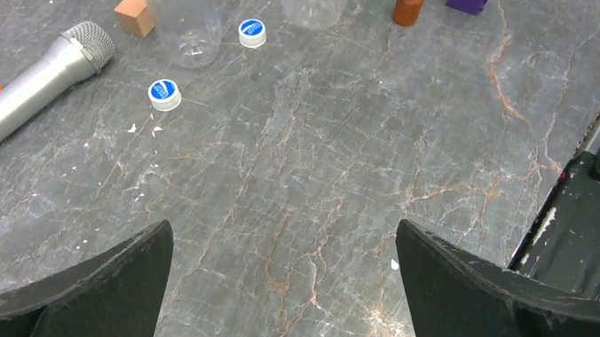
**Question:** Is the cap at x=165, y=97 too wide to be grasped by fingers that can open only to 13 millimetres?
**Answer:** Yes

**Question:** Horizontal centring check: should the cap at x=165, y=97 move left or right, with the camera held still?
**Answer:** right

